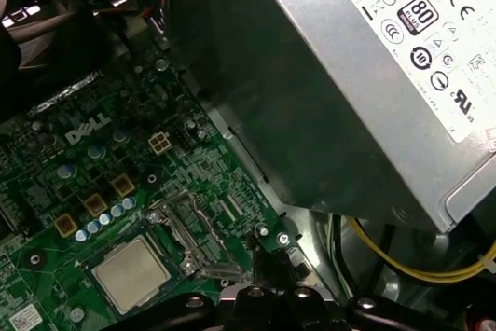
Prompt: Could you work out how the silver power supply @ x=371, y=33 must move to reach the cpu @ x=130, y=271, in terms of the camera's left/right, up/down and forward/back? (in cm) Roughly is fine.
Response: 10 cm left, 11 cm down and 10 cm forward

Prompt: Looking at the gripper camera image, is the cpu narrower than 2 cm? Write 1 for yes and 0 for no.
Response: 0

